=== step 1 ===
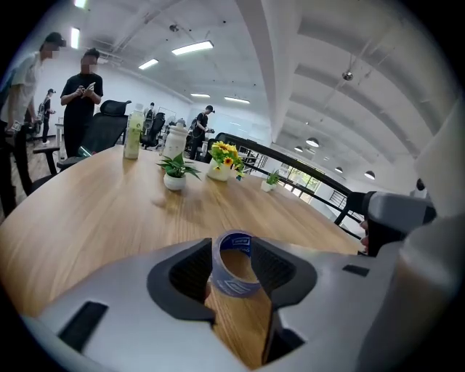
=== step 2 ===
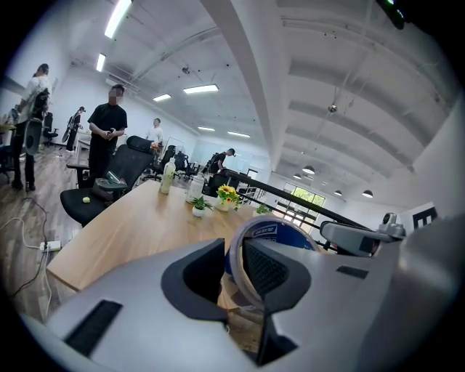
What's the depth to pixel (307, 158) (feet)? 16.0 ft
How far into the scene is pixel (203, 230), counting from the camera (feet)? 1.4 ft
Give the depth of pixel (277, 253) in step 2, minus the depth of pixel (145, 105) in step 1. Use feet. -9.9 ft
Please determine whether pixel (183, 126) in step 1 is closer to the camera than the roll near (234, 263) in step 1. No
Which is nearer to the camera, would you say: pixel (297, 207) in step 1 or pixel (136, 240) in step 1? Pixel (136, 240) in step 1
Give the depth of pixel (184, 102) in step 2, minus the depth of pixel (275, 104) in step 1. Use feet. 6.1 ft
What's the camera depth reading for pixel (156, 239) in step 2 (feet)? 0.9 ft
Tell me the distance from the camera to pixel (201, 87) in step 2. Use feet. 7.2 ft
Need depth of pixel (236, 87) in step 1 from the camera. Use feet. 11.6 ft
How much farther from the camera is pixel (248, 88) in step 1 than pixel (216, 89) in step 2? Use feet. 4.1 ft
